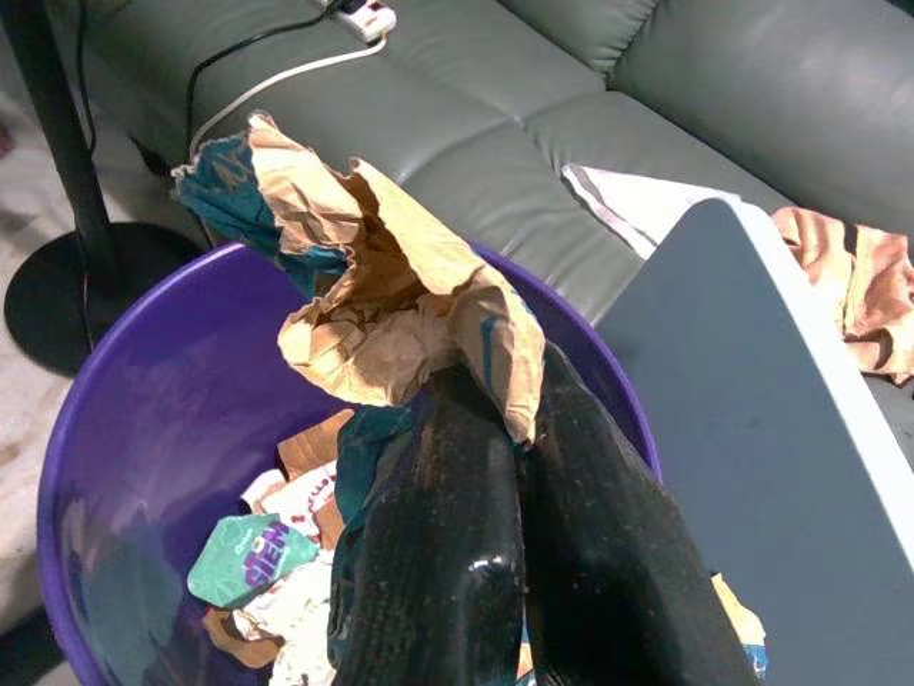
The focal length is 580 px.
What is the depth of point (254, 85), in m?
0.66
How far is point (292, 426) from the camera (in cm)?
45.3
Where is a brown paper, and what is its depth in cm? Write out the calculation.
Pixel: (254, 653)
Endpoints: (204, 619), (274, 658)
Size in the image = √((274 - 204)² + (658 - 619)²) = 80 px
True size ≈ 5.3 cm
Depth = focal length · true size / size in the image = 580 · 5.3 / 80 = 38.4 cm
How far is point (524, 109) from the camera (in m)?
0.76
